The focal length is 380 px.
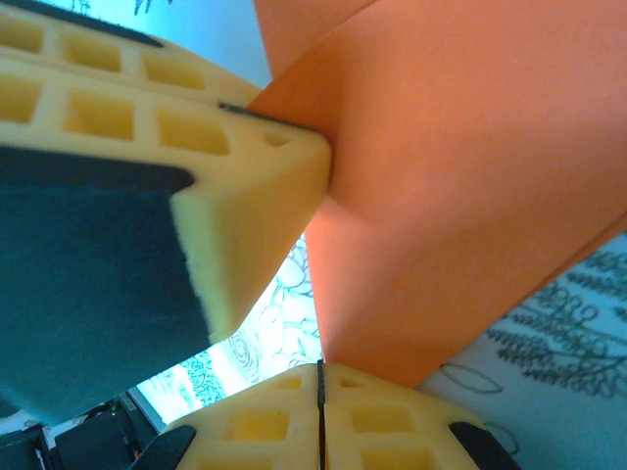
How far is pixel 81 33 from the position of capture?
0.204 ft

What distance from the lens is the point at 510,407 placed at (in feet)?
0.207

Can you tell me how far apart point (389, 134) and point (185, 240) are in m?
0.037

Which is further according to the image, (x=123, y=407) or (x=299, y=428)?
(x=123, y=407)

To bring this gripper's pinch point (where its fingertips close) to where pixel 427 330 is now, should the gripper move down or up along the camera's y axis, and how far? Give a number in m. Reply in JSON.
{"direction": "up", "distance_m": 0.018}

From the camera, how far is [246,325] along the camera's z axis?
0.133 meters

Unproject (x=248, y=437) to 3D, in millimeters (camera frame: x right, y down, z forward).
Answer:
(-12, 37, 69)

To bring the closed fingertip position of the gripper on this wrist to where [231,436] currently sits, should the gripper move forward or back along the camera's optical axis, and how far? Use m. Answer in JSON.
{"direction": "back", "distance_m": 0.029}

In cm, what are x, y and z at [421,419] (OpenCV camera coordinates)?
(1.8, 3.1, 6.4)

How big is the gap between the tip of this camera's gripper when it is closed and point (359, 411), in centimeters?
2.5

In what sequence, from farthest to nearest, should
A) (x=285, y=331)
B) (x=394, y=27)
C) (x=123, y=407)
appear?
(x=123, y=407) → (x=285, y=331) → (x=394, y=27)

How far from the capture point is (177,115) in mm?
56

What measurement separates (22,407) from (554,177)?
0.084m

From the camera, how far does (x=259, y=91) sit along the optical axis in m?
0.075

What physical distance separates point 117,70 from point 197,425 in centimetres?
6.1

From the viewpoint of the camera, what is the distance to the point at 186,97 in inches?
2.43

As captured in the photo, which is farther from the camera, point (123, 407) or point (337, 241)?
point (123, 407)

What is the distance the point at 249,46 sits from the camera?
0.295 feet

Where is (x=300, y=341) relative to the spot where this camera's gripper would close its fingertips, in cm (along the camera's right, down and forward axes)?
(-0.6, -0.5, 1.6)

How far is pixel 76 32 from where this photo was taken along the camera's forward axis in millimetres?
61

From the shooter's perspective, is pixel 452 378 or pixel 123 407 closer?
pixel 452 378

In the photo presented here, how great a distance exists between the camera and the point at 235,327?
0.218 feet

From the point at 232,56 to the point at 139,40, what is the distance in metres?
0.030

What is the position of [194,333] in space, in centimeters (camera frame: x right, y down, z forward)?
(-2.0, 1.6, 6.2)

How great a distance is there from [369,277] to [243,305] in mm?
26

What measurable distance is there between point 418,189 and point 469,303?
0.066 feet

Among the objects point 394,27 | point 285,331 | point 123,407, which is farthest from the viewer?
point 123,407
